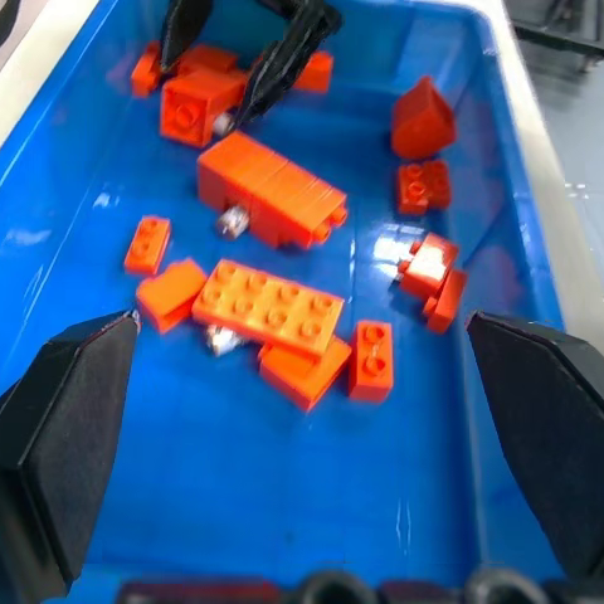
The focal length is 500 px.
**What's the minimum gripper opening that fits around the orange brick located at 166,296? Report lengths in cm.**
~2.2 cm

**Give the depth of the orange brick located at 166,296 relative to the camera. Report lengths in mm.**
~216 mm

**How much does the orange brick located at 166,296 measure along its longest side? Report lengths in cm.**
~3.2 cm

